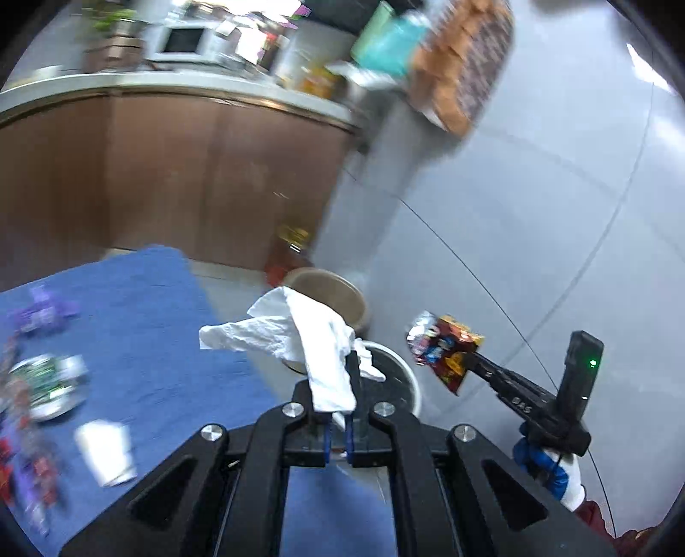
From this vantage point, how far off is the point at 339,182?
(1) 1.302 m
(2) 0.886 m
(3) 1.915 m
(2)
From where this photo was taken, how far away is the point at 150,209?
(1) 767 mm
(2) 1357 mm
(1)
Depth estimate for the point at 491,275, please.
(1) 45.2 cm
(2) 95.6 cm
(1)
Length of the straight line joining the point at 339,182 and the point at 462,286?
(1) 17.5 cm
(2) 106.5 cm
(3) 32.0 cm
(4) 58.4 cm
(4)
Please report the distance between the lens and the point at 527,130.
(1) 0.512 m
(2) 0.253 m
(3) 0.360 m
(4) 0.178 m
(3)
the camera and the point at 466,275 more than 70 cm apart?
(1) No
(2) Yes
(1)
